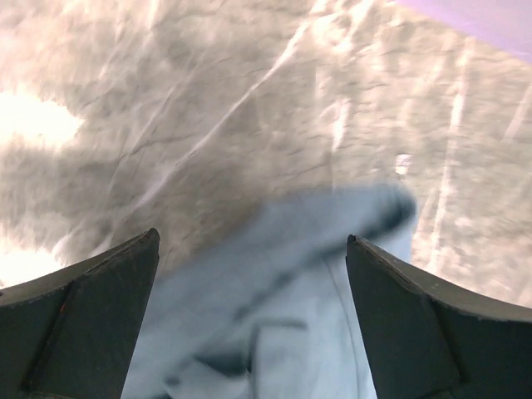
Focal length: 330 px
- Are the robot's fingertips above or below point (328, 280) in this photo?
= above
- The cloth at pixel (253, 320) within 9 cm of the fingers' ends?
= yep
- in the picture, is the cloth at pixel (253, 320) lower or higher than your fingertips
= lower
